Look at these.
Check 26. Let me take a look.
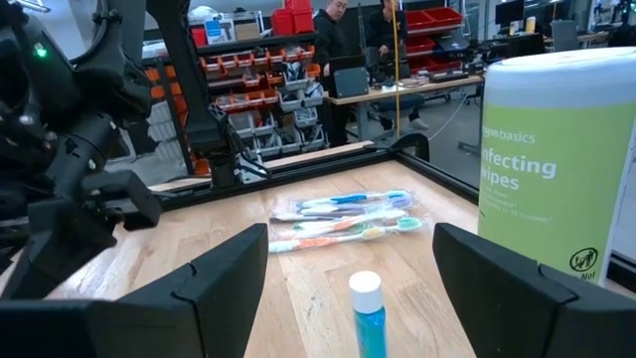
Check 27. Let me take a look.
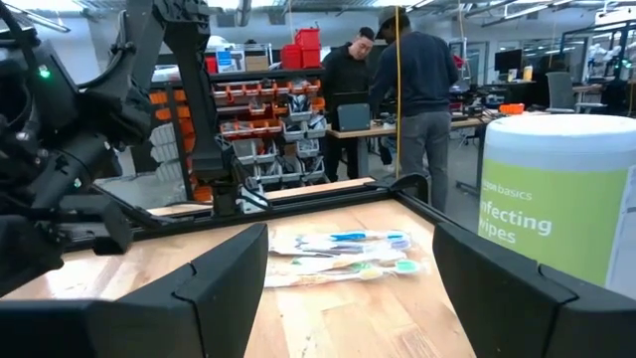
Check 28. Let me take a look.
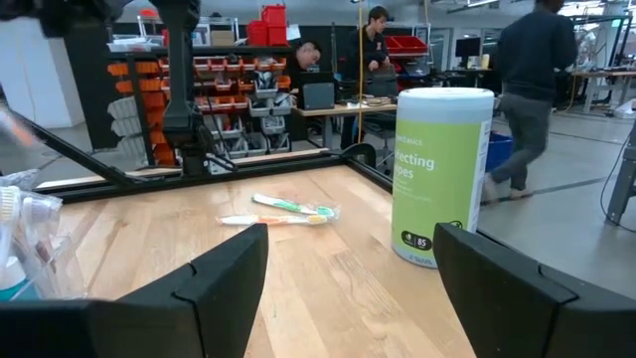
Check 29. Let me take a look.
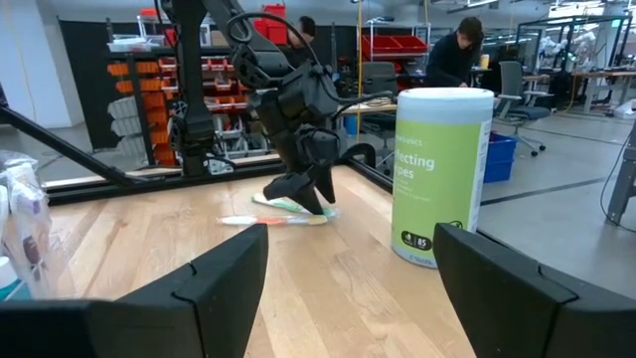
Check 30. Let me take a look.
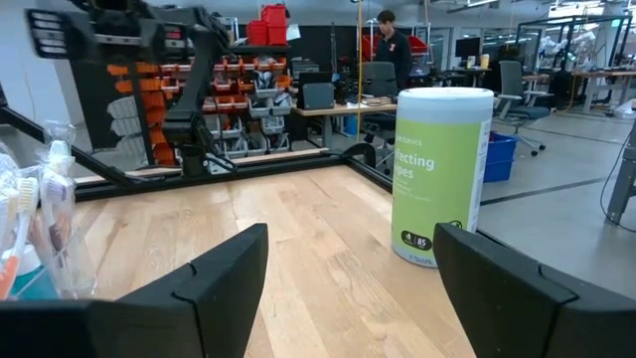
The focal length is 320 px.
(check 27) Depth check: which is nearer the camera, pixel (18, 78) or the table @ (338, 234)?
pixel (18, 78)
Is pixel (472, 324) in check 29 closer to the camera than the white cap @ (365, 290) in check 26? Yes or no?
yes
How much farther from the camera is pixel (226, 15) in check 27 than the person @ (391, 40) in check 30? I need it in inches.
31.0 in
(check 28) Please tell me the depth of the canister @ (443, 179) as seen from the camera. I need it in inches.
14.2 in
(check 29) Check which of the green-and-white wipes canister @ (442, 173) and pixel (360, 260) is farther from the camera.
pixel (360, 260)
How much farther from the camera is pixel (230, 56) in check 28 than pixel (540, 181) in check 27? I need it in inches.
75.4 in
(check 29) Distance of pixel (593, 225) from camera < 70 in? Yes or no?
no
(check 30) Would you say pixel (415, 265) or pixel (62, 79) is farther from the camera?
pixel (62, 79)
